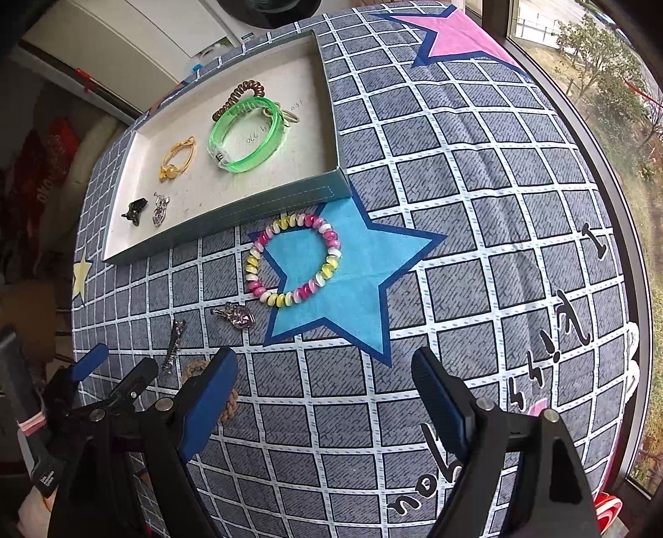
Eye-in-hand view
Along the viewing direction, how far away is pixel x=367, y=471 (inches)? Digits only. 5.5
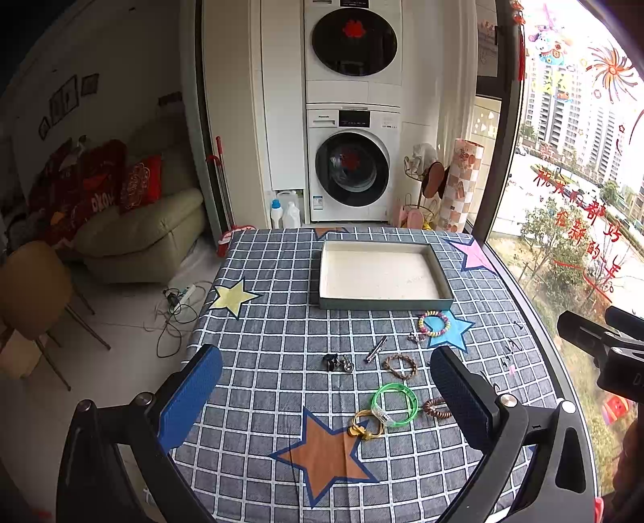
Along the viewing direction, how far away is pixel x=231, y=118 (inches)? Digits only. 41.0
